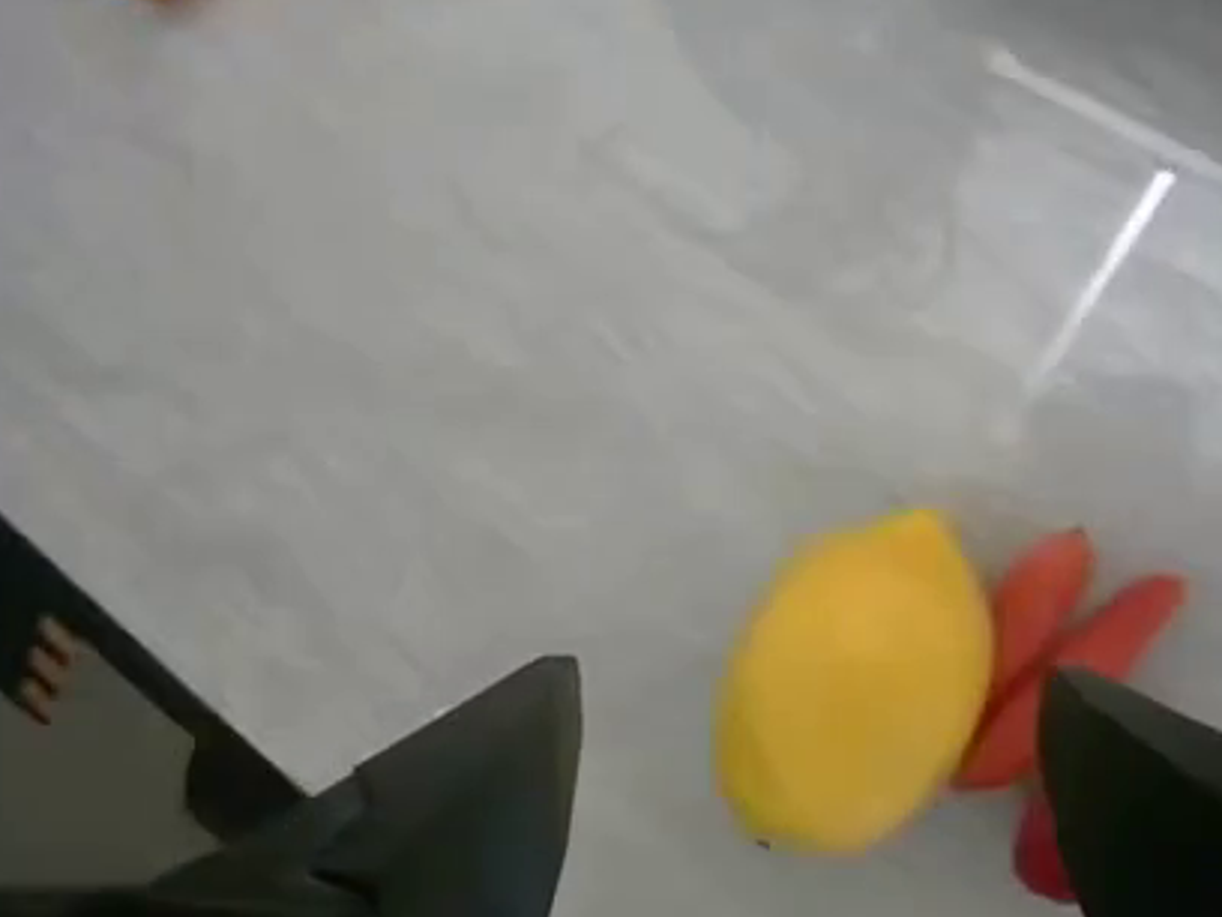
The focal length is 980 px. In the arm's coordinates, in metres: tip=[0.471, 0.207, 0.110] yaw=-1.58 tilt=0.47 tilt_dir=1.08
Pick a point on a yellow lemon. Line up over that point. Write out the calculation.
Yellow lemon: pixel (864, 651)
Spot straight below the gripper: (955, 574)
Gap right in the image ~ -0.012 m
Gap up in the image ~ -0.012 m
Image right, in the arm's axes = (cos(yaw), sin(yaw)) = (cos(-1.58), sin(-1.58)) = (-0.009, -1.000)
Image up, in the arm's axes = (-sin(yaw), cos(yaw)) = (1.000, -0.009)
Move = gap right * image right + gap up * image up = -0.012 * (-0.009, -1.000) + (-0.012) * (1.000, -0.009) = (-0.012, 0.012) m
Goal = tip + move = (0.471, 0.207) + (-0.012, 0.012) = (0.459, 0.219) m
Distance to move = sqrt((-0.012)**2 + 0.012**2) = 0.017 m
Already lined up (within 0.02 m)? 0.017 < 0.02, so yes
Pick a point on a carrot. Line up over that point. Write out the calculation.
Carrot: pixel (1103, 645)
Spot straight below the gripper: (955, 574)
Gap right in the image ~ 0.025 m
Gap up in the image ~ -0.017 m
Image right, in the arm's axes = (cos(yaw), sin(yaw)) = (cos(-1.58), sin(-1.58)) = (-0.009, -1.000)
Image up, in the arm's axes = (-sin(yaw), cos(yaw)) = (1.000, -0.009)
Move = gap right * image right + gap up * image up = 0.025 * (-0.009, -1.000) + (-0.017) * (1.000, -0.009) = (-0.017, -0.025) m
Goal = tip + move = (0.471, 0.207) + (-0.017, -0.025) = (0.454, 0.182) m
Distance to move = sqrt((-0.017)**2 + (-0.025)**2) = 0.030 m
Already lined up (within 0.02 m)? 0.030 >= 0.02, so no
